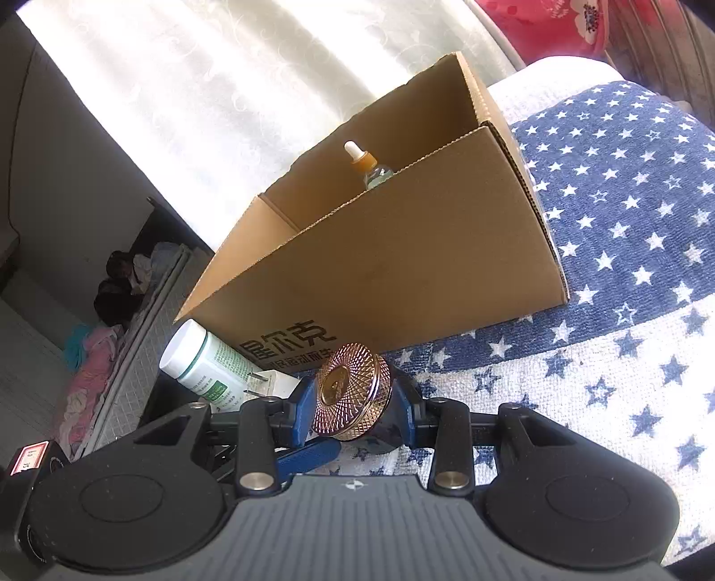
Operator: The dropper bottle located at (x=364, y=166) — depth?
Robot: 29 centimeters
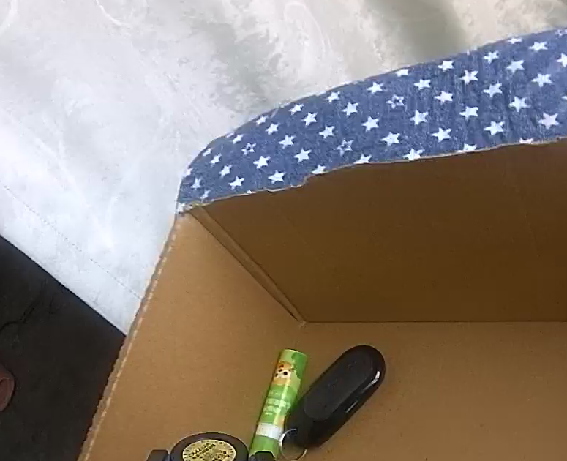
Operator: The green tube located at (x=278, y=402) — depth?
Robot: 28 centimeters
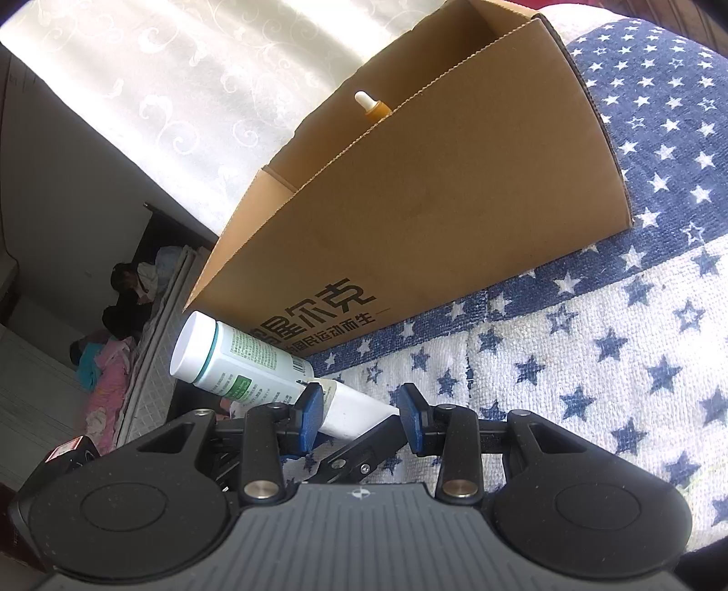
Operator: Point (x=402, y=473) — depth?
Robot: 15 centimeters
